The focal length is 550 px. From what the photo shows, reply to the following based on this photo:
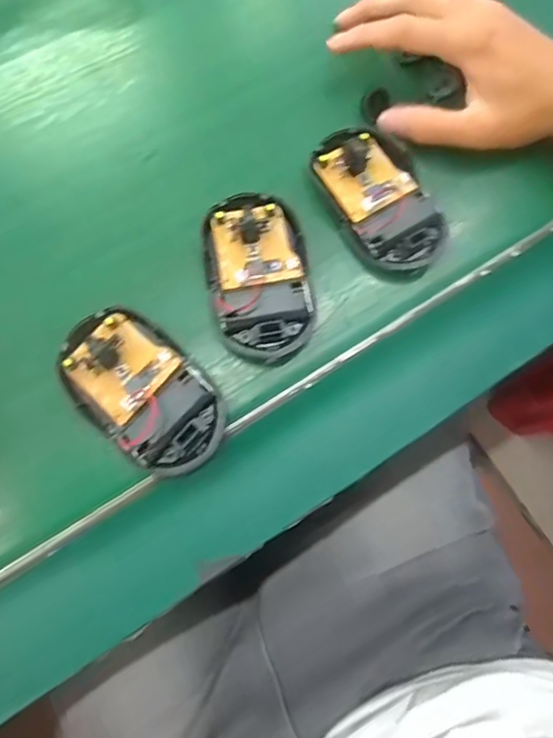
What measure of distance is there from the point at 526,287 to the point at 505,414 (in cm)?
82.3

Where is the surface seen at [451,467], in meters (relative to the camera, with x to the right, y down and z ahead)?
(0.153, 0.080, 0.514)

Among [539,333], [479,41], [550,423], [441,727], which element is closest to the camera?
[479,41]

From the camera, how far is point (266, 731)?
422 mm

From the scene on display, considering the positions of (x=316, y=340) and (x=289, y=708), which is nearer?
(x=316, y=340)

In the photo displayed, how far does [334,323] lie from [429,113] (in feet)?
0.47

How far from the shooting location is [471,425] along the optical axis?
110.4cm

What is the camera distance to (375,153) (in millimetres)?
324

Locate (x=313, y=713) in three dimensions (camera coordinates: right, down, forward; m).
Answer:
(0.024, 0.220, 0.407)

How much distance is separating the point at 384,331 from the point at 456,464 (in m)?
0.25

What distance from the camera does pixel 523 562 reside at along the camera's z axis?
1018 mm

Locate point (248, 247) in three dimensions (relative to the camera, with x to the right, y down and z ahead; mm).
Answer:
(-16, -72, 309)

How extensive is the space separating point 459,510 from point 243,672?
21.2 centimetres

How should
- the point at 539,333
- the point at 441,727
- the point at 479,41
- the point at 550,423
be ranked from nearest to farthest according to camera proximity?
the point at 479,41 → the point at 539,333 → the point at 441,727 → the point at 550,423

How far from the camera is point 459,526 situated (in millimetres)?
484

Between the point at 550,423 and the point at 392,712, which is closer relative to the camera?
the point at 392,712

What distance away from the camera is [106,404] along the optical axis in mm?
292

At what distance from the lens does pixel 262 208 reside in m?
0.31

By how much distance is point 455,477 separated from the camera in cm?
51.2

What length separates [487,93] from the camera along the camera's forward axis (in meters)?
0.31

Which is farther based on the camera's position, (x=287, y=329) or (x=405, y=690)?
(x=405, y=690)

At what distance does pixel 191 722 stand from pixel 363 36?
46.1 centimetres

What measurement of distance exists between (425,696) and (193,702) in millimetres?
156
